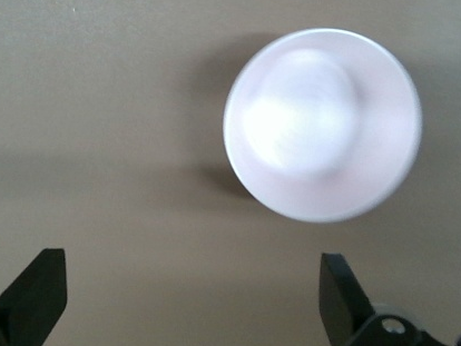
The vertical component of the pink bowl at (324, 126)'s offset from the gripper axis, in the wrist image, is 0.042 meters up.
The remaining forward travel before the fingers are even with the pink bowl at (324, 126) is 0.143 meters.
Lining my fingers up with the pink bowl at (324, 126) takes a sideways move of 0.083 meters to the right.
